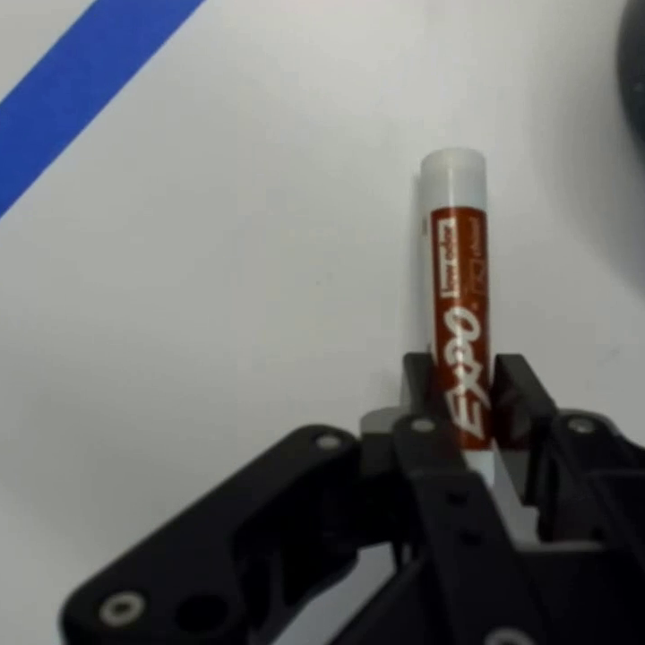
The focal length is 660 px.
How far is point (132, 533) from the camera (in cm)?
20.8
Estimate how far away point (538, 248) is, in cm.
19.8
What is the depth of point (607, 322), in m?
0.199
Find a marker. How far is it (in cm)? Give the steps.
Pixel: (451, 184)
Edges: (431, 317), (488, 316)
Span in pixels = √((488 − 431)² + (317 − 316)²) = 57 px
True span ≈ 1.5 cm
Distance from the camera = focal length × true span / span in pixels = 660 × 1.5 / 57 = 17.4 cm
